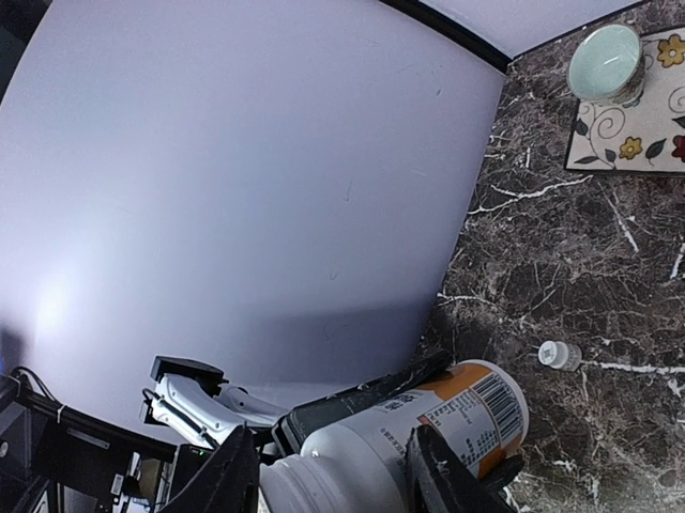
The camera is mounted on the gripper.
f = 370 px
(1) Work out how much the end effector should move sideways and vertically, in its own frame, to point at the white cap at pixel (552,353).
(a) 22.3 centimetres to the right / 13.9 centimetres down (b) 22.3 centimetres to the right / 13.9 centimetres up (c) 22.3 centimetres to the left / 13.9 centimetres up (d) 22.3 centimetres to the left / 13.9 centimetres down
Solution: (a) 22.3 centimetres to the right / 13.9 centimetres down
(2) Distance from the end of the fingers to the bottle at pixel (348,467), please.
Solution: 1.3 centimetres
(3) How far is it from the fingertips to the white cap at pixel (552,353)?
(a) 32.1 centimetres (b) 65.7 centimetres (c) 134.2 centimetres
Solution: (a) 32.1 centimetres
